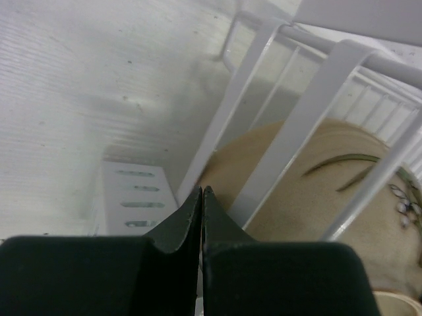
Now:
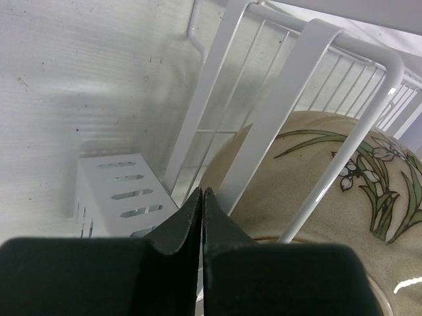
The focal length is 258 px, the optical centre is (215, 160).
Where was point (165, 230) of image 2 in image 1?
on the gripper
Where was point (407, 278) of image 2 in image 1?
out of view
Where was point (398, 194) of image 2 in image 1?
out of view
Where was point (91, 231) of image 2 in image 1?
hidden
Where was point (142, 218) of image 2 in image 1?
hidden
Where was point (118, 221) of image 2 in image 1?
hidden
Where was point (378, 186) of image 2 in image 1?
out of view
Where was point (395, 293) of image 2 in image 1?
out of view
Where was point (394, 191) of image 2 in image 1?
out of view
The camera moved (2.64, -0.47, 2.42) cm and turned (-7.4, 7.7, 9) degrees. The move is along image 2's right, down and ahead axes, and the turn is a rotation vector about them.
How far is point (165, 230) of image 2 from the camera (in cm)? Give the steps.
Match in image 1: it moves with the camera, so can't triangulate
Depth by eye ≈ 8.5 cm
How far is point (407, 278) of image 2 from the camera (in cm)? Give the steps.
Match in image 1: out of view, so can't triangulate
Depth by eye ≈ 13.4 cm
